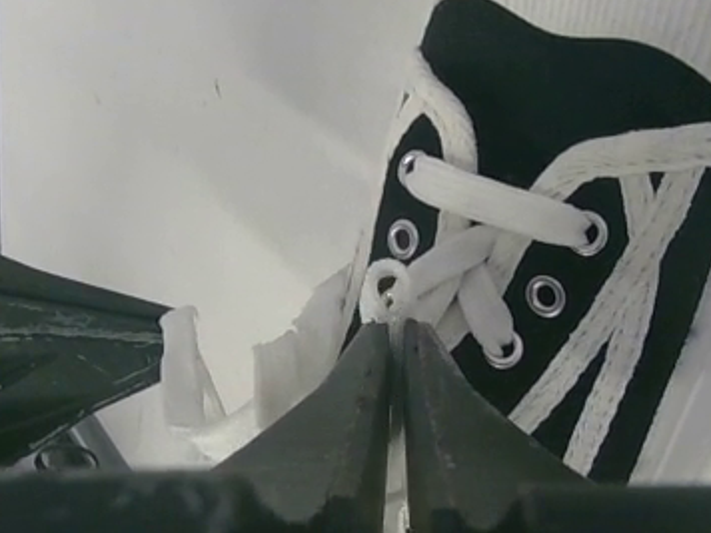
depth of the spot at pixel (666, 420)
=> 15 centimeters
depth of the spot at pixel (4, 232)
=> 62 centimeters
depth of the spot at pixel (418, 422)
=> 10 centimeters
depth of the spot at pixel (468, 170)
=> 16 centimeters
